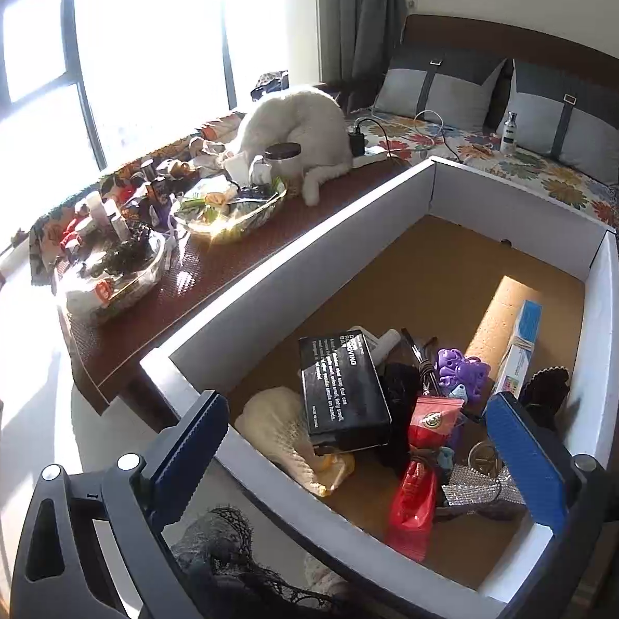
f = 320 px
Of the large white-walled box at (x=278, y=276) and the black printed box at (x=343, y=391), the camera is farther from the large white-walled box.
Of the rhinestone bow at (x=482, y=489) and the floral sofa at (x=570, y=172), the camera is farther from the floral sofa.
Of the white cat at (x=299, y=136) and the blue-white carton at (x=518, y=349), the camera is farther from the white cat.
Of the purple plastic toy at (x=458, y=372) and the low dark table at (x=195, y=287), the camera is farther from the low dark table.
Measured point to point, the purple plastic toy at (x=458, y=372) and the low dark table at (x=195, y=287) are 0.447 m apart.
